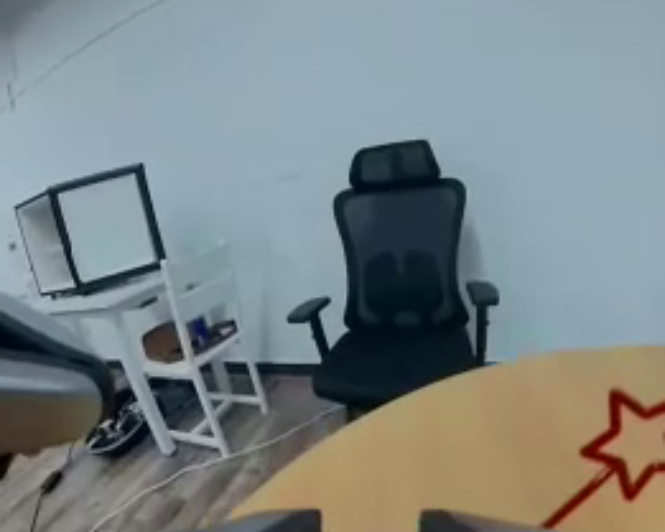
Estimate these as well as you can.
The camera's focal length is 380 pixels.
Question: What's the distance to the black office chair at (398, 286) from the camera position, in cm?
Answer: 149 centimeters.

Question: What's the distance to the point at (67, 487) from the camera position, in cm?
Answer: 139 centimeters.

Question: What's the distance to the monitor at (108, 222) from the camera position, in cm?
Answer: 155 centimeters.

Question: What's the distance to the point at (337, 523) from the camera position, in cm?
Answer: 30 centimeters.

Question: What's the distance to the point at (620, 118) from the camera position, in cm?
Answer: 128 centimeters.

